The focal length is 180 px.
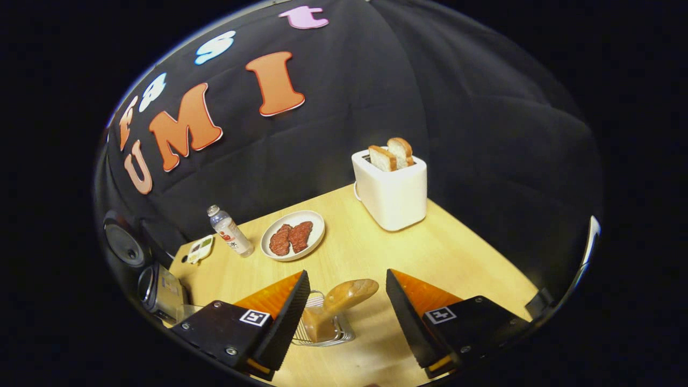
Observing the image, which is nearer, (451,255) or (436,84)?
(451,255)

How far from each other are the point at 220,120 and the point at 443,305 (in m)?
0.712

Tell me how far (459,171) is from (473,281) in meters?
0.499

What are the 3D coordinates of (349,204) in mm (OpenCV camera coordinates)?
(13, 28, 535)

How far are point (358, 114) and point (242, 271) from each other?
0.692 metres

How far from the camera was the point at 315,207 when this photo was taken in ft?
1.900

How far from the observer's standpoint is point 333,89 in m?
0.489

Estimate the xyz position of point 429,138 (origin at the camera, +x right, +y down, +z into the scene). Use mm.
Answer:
(352, -276, 617)

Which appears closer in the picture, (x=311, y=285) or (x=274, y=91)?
(x=311, y=285)

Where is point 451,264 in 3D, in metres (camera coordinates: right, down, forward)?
(0.198, 0.144, 0.253)

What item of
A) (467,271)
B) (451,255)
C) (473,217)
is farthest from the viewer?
(473,217)

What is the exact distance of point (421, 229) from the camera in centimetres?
35.8

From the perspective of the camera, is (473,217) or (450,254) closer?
(450,254)

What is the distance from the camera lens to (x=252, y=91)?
410mm

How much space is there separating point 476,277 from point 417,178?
0.245 m

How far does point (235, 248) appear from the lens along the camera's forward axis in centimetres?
39.9

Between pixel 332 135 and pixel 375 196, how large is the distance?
0.355 m

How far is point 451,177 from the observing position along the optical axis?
60.7cm

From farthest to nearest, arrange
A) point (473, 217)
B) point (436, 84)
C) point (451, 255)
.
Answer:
point (473, 217), point (436, 84), point (451, 255)

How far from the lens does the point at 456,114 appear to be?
1.425 ft

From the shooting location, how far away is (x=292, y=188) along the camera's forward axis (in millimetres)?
643

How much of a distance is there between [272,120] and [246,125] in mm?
93

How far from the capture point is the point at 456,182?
58.9cm
